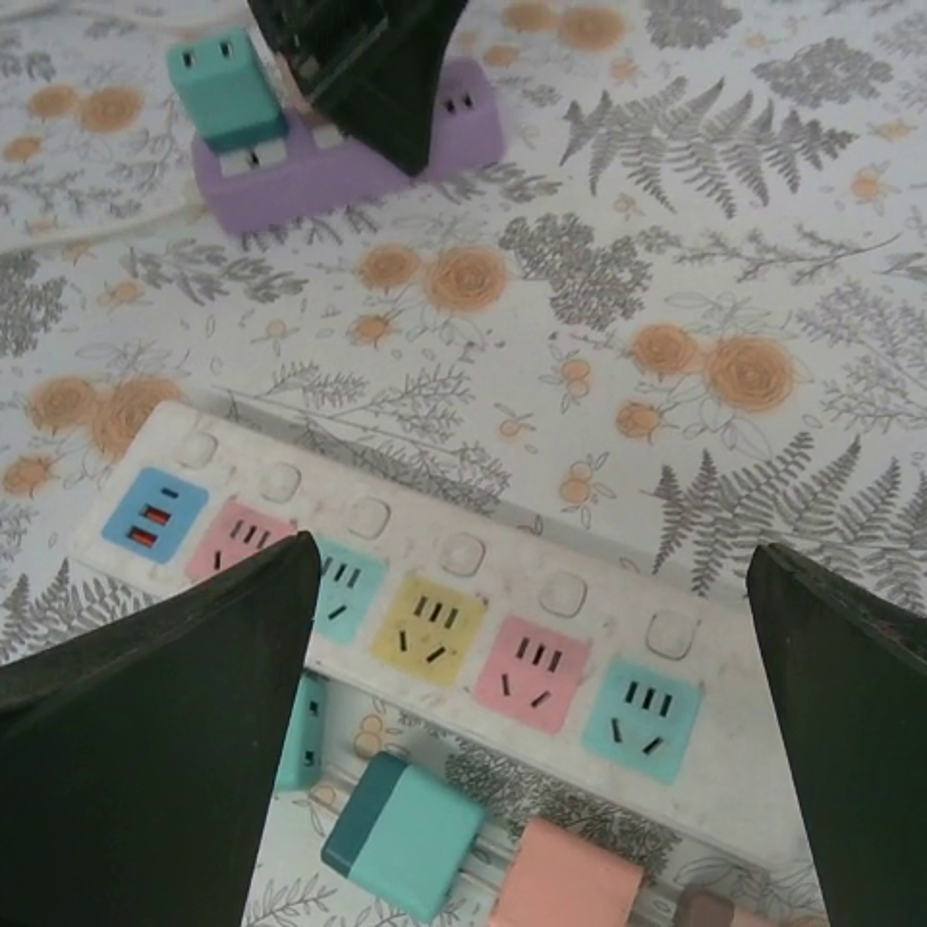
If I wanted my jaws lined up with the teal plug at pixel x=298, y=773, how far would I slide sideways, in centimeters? left: 8.6
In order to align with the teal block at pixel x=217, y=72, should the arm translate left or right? left
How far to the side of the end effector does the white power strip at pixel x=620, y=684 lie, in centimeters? right: 3.0
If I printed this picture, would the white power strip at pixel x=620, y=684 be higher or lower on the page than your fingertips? lower
